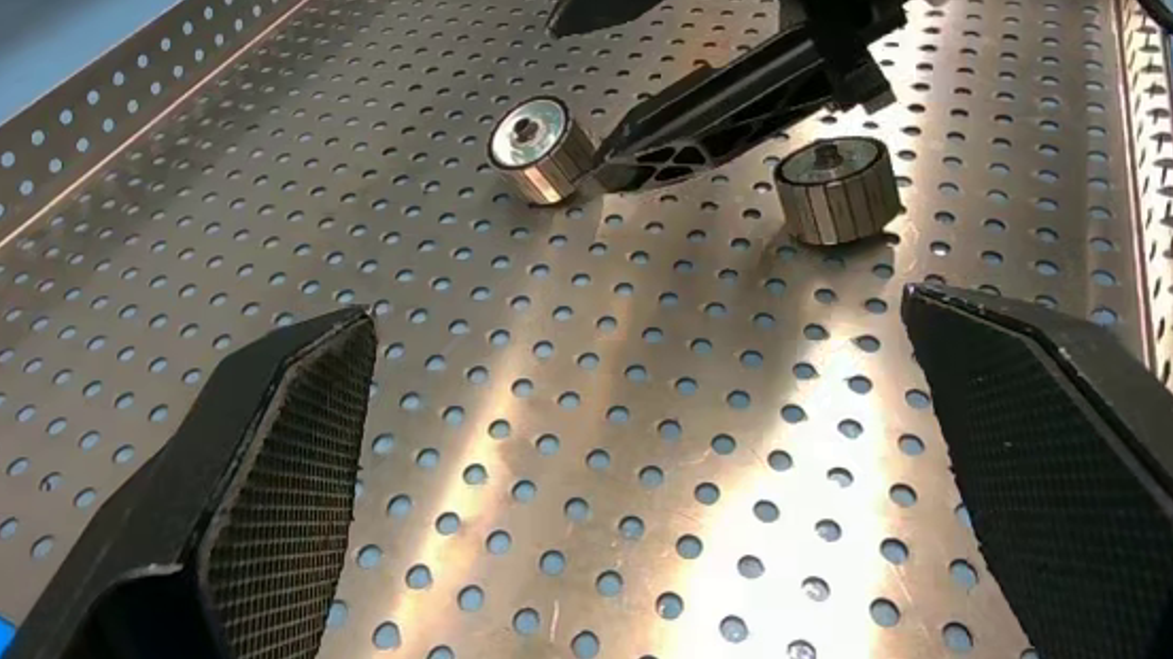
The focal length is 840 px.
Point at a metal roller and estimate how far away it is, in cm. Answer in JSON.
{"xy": [840, 192], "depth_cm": 25.6}
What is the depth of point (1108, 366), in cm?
7.4
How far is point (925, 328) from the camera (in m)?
0.10
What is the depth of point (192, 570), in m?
0.06
